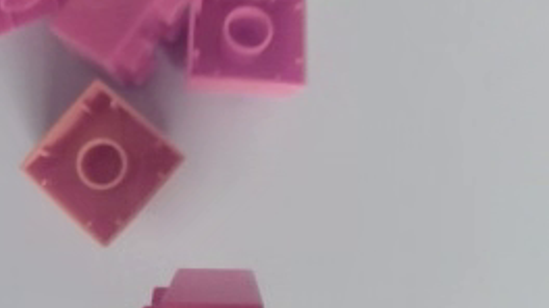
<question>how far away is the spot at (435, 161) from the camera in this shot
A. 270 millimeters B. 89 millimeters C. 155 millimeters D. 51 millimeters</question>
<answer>C</answer>
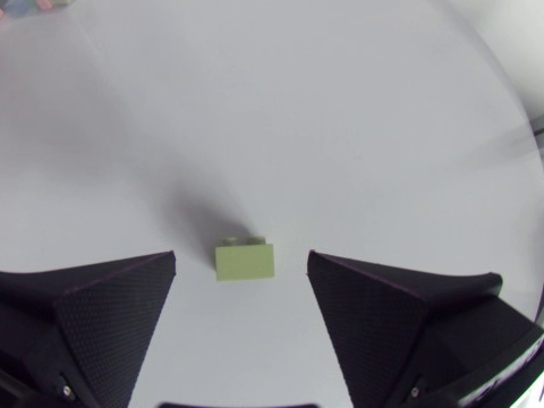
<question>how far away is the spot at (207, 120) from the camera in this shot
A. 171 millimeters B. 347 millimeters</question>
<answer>A</answer>
